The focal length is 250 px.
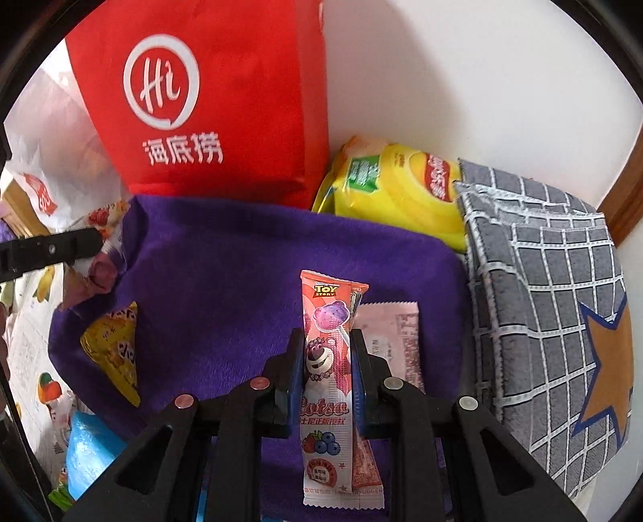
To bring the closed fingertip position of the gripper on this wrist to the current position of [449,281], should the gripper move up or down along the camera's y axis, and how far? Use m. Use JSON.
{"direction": "up", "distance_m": 0.031}

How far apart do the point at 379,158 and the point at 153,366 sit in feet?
0.869

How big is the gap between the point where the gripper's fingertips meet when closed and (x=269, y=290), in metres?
0.077

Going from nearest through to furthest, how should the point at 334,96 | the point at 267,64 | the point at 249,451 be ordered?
1. the point at 249,451
2. the point at 267,64
3. the point at 334,96

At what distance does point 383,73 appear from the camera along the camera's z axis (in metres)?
0.178

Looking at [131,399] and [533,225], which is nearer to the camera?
[131,399]

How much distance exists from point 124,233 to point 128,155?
84 millimetres

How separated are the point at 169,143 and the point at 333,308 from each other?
7.39 inches

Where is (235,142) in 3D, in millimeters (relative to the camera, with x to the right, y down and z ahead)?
(-65, -93, 151)

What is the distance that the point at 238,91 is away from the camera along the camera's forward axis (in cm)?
11.6

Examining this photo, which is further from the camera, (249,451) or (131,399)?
(131,399)

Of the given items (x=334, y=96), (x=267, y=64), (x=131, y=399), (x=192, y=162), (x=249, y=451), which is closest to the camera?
(x=249, y=451)

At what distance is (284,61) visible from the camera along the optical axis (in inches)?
3.83

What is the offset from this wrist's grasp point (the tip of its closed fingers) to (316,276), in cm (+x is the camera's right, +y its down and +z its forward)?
(-0.7, -3.5, 0.4)

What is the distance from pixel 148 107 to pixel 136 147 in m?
0.056

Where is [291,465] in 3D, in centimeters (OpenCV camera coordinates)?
(-2.2, 12.2, 12.1)

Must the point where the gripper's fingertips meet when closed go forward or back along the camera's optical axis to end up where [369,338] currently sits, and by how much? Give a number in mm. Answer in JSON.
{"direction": "forward", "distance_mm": 23}

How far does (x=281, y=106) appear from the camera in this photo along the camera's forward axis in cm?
12.4

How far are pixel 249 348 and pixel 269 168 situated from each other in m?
0.131

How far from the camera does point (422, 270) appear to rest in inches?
6.86

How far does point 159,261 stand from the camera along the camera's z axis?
203 millimetres

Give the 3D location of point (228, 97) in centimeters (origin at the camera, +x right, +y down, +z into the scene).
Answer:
(-6.3, -11.3, 12.0)

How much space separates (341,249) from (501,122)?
0.235m

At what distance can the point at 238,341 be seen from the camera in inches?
6.56

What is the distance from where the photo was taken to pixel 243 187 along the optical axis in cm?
18.8

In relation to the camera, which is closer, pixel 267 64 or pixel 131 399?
pixel 267 64

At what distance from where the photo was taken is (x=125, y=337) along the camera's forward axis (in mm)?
139
